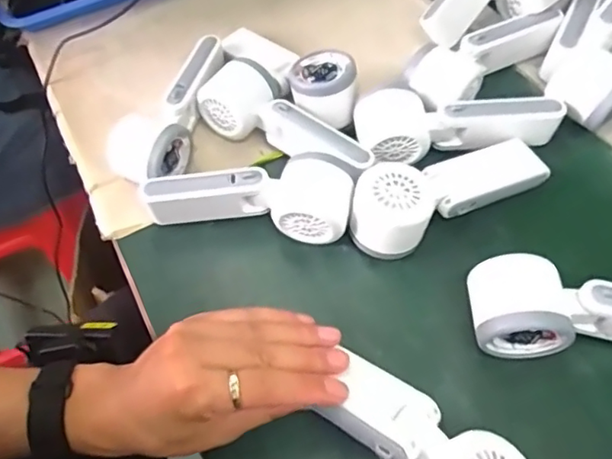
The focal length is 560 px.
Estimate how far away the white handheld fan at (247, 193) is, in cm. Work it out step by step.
Endpoints: (142, 185), (350, 214)
Real size: about 16.8 cm
Size in the image = sqrt((350 - 142)^2 + (214 - 185)^2) = 210 px
Depth = focal length * real size / size in the image = 560 * 16.8 / 210 = 44.8 cm
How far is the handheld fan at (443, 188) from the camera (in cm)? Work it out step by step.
Endpoints: (350, 237), (525, 143)
Real size: about 15.6 cm
Size in the image = sqrt((525 - 350)^2 + (237 - 143)^2) = 199 px
Depth = focal length * real size / size in the image = 560 * 15.6 / 199 = 43.9 cm
